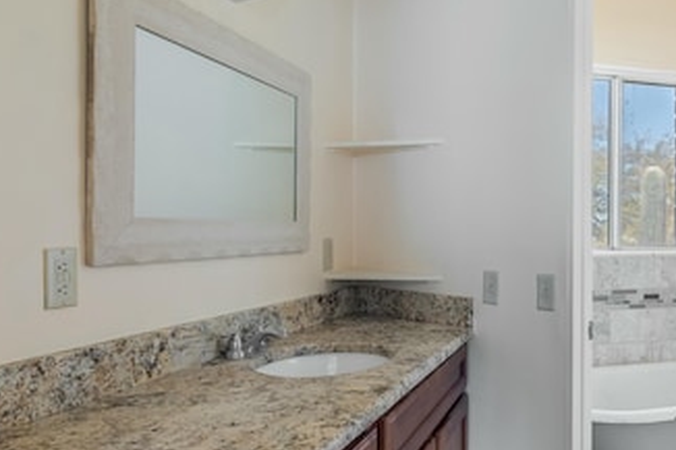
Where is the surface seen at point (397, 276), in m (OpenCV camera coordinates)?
(0.23, 0.19, 2.13)

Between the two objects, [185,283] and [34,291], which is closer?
[34,291]

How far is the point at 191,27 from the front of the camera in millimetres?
1572

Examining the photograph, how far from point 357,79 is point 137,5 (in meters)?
1.14

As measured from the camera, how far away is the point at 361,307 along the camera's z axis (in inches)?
94.3

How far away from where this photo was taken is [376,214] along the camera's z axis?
2359 millimetres

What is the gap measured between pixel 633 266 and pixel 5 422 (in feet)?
9.12

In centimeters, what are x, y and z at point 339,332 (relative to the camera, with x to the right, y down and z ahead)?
(2, 37, 204)

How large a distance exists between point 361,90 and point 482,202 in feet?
2.41

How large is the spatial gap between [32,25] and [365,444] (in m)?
1.02

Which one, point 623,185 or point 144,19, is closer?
point 144,19

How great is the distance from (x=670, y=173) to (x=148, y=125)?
2.84 m

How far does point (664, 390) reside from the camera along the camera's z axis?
2.78 m

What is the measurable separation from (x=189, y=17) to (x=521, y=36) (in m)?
1.05

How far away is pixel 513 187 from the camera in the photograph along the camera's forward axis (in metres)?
1.94

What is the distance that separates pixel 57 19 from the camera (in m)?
1.26

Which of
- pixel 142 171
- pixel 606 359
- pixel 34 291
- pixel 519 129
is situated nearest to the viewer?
pixel 34 291

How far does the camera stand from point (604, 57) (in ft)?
9.79

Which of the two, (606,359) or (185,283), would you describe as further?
(606,359)

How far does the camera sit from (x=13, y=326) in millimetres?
1194

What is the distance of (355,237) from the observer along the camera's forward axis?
7.93 ft

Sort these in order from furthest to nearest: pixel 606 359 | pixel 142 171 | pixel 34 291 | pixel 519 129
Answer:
1. pixel 606 359
2. pixel 519 129
3. pixel 142 171
4. pixel 34 291

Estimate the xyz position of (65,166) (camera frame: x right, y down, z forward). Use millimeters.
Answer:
(-509, -112, 1285)
